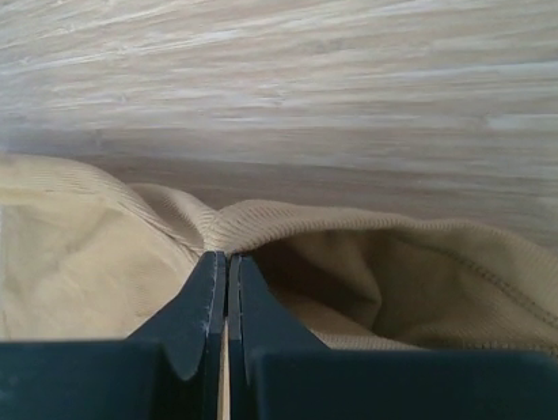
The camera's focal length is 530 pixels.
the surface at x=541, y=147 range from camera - 18.7 centimetres.
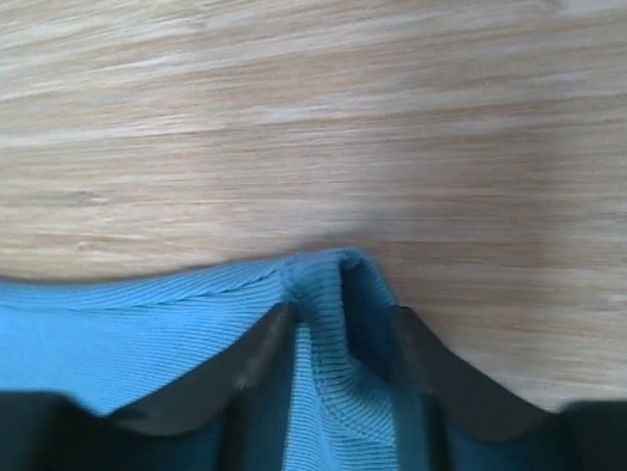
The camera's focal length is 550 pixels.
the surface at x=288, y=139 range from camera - 15.4 centimetres.
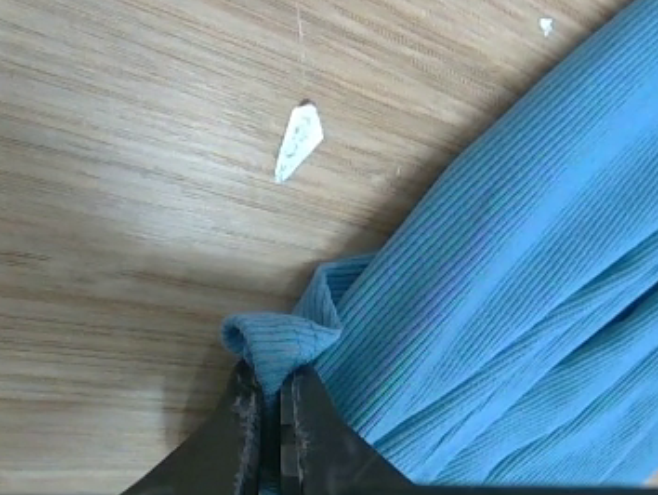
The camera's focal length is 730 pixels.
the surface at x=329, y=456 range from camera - 9.0 centimetres.
